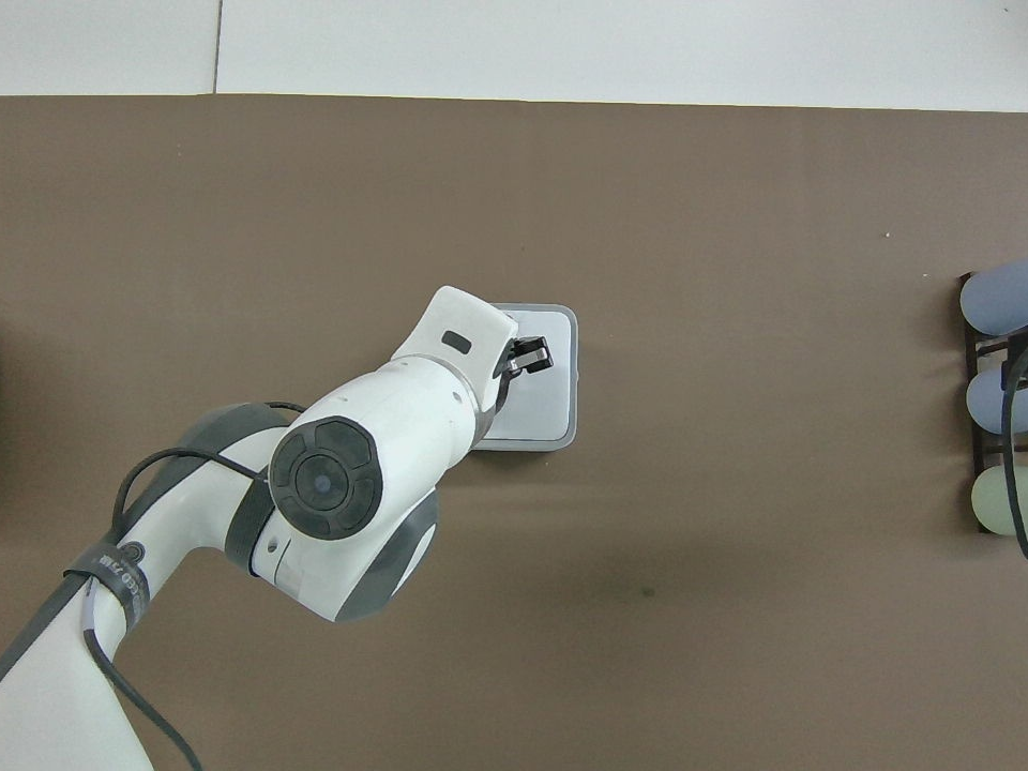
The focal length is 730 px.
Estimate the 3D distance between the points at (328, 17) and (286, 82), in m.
0.103
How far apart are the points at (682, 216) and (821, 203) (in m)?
0.175
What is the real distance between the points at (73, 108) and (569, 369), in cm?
72.4
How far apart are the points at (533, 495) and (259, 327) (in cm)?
38.8
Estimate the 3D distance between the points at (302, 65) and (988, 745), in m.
1.149
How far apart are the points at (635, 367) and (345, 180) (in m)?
0.431
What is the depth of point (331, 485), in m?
0.416
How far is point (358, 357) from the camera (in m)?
0.885
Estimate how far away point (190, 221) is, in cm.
89.8
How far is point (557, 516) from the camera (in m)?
0.858
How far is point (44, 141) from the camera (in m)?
0.925
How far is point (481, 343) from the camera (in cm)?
52.8
